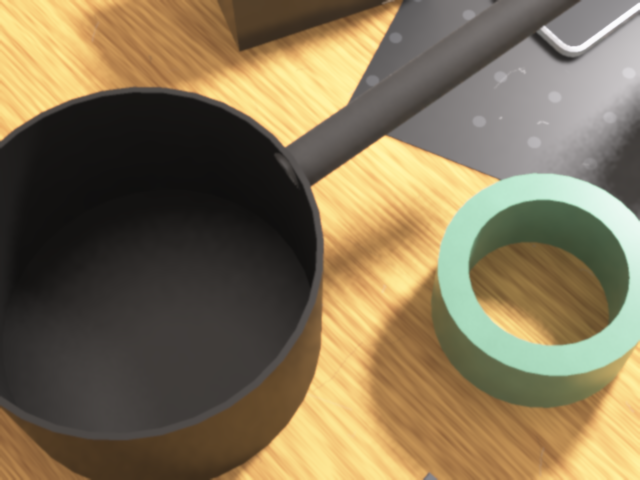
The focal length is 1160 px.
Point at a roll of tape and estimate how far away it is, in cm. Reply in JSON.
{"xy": [558, 225], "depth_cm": 58.6}
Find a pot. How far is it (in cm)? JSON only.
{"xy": [185, 262], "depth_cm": 60.3}
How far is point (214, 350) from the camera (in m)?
0.581
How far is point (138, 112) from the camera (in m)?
0.556
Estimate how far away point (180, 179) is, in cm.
61.1
